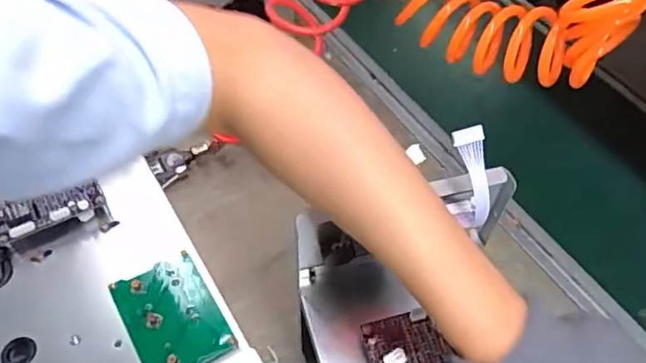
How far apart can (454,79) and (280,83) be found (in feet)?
2.195

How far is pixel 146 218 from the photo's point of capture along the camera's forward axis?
533 millimetres

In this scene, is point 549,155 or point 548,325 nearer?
point 548,325

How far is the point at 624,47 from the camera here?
0.952 m

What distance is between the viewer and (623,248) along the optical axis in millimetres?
839

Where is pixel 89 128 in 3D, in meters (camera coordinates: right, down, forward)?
(-0.102, -0.023, 0.247)

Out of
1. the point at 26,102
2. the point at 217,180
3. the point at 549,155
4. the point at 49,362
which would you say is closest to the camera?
the point at 26,102

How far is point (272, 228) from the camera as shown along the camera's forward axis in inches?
28.82

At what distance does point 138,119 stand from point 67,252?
12.07 inches

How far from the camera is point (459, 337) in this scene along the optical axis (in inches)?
11.55

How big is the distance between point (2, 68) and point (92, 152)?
0.175 feet

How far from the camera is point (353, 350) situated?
1.528 feet

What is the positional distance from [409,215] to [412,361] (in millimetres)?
170

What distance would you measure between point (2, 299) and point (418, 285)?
0.376 metres

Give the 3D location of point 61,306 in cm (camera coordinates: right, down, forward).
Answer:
(-22.3, 10.7, 47.6)

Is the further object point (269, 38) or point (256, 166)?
point (256, 166)

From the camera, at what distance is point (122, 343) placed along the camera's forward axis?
0.454 meters

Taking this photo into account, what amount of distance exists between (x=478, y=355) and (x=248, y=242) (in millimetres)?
472

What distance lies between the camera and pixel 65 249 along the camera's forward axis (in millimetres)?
511

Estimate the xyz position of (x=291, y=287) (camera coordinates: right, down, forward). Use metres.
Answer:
(-0.039, 0.131, 0.680)

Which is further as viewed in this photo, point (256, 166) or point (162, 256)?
point (256, 166)

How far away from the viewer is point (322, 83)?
0.300m

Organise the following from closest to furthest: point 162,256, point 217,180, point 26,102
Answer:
1. point 26,102
2. point 162,256
3. point 217,180
